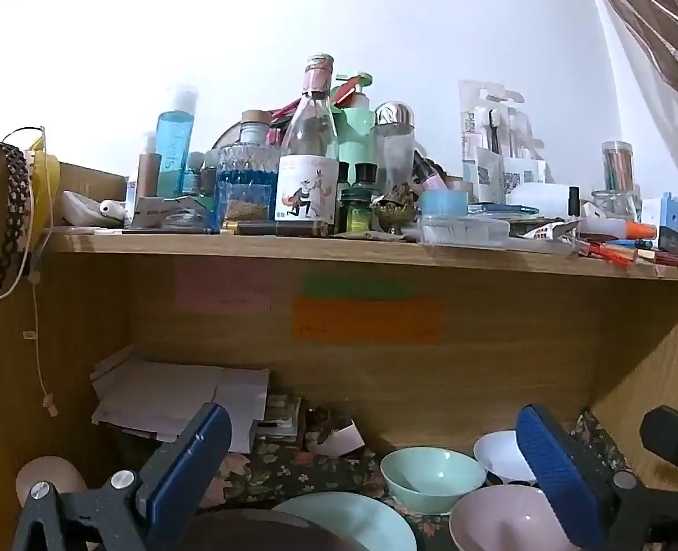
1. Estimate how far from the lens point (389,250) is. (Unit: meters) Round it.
0.24m.
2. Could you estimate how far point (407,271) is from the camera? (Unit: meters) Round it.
0.45m.
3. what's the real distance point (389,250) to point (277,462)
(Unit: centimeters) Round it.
27cm.
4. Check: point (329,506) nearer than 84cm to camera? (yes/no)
Yes.
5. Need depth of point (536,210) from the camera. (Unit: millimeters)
264mm.
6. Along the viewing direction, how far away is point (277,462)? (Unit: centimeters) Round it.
34cm.
